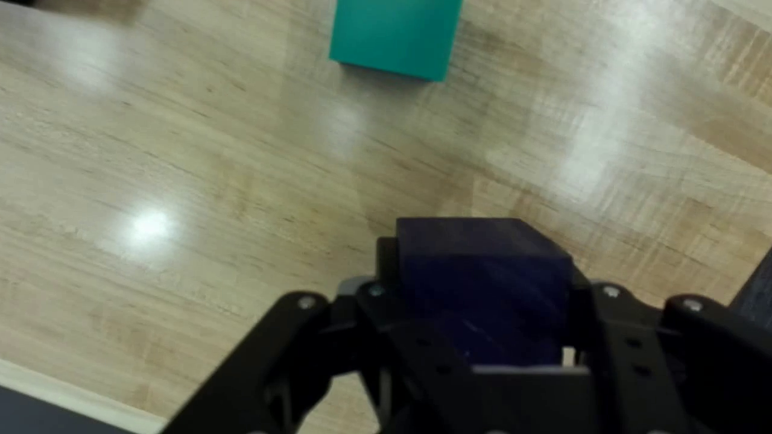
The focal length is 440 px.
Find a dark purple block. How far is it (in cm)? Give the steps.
Pixel: (486, 272)
Edge pixels: (403, 292), (567, 292)
Size in pixels = 567 - 403 = 164 px
Physical size ≈ 4.9 cm
Depth = focal length · physical size / size in pixels = 440 · 4.9 / 164 = 13.1 cm
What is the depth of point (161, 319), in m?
0.24
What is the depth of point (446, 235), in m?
0.15
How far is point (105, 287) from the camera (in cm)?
23.7
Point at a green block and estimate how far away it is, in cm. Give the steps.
Pixel: (392, 34)
Edge pixels: (335, 22), (452, 41)
Size in pixels = √((452 - 335)² + (41 - 22)²) = 119 px
Physical size ≈ 4.2 cm
Depth = focal length · physical size / size in pixels = 440 · 4.2 / 119 = 15.5 cm
